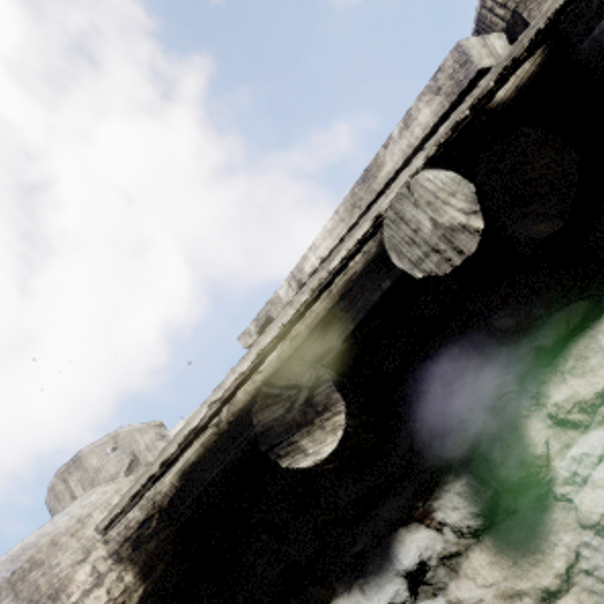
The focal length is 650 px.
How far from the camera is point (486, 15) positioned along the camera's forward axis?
236 cm

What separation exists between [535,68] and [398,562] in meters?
1.64

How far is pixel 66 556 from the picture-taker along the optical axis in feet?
6.11

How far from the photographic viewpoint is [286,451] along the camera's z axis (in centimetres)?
188

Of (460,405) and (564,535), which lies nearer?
(564,535)

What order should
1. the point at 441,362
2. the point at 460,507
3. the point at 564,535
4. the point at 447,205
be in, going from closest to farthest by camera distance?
the point at 447,205, the point at 564,535, the point at 460,507, the point at 441,362

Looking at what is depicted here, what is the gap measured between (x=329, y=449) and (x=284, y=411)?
7.5 inches

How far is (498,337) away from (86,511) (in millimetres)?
1463

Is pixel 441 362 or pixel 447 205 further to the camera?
pixel 441 362

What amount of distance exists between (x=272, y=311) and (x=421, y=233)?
2107mm

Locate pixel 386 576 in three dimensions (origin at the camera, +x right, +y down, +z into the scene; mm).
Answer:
(277, 889, 2001)

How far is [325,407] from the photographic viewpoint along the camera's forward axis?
1.87 metres

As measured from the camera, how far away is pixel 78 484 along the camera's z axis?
2.53 meters

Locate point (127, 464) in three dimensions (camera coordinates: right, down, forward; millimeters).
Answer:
(-656, 637, 2547)

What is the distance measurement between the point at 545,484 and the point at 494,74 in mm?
1161

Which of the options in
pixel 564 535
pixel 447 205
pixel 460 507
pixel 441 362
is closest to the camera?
pixel 447 205

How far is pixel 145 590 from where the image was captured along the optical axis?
6.31ft

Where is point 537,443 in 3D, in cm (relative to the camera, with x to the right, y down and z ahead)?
(73, 44, 190)

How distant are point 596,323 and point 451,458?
616 millimetres

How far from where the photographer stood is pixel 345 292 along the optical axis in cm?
222

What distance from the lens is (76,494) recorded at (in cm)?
251

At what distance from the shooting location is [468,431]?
2.02 m

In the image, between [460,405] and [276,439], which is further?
[460,405]
